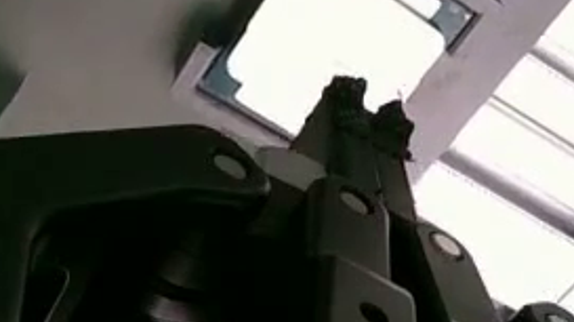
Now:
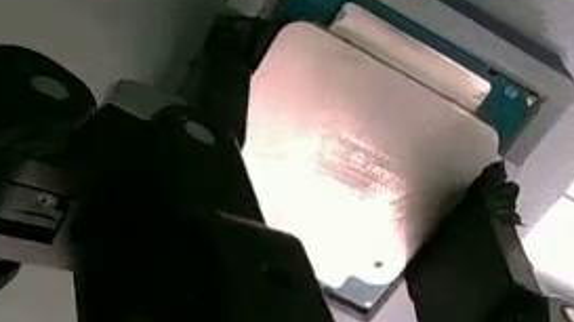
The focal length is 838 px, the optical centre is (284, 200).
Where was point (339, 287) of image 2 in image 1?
hidden
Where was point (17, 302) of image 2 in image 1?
hidden
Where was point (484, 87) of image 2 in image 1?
[436, 4]
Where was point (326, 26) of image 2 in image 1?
out of view
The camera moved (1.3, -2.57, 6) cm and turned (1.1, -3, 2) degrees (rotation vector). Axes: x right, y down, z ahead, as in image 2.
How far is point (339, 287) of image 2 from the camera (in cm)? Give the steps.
In image 1: hidden, so can't triangulate
Depth by eye ≈ 15.9 cm
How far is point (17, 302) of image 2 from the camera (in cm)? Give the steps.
In image 1: hidden, so can't triangulate
Depth by eye ≈ 18.2 cm
